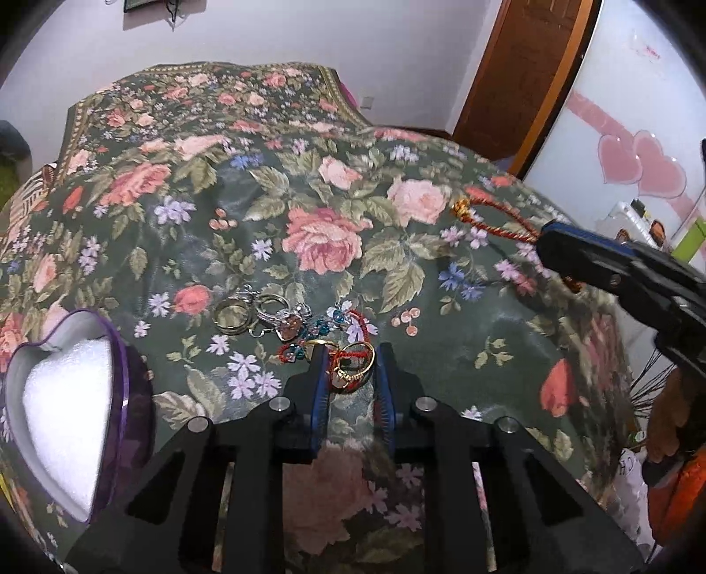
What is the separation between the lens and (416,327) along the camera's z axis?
0.439 ft

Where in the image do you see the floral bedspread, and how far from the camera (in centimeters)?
[308,212], 18.1 centimeters

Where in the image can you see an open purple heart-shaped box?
(66, 405)

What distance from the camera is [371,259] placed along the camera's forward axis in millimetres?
160

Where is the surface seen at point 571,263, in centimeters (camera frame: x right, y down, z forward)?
(9.0, -0.9, 8.6)

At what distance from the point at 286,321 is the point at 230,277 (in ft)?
0.146

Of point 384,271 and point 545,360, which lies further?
point 384,271

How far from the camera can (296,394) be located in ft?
0.280

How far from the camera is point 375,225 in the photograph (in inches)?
6.77

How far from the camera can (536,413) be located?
99 mm

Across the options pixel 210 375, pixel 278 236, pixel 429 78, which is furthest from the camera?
pixel 429 78

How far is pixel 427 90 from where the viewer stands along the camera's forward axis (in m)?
1.577

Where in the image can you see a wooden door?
(521, 74)

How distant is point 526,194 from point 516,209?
0.046 m

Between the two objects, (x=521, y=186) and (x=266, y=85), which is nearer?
(x=521, y=186)

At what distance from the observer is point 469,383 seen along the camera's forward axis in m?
0.115

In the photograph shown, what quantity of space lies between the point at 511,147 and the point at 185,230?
200.3 centimetres

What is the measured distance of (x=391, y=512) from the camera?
87mm

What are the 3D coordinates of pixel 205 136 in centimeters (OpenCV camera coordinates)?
(-14.6, -14.6, 20.8)

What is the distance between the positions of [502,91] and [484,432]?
2136mm
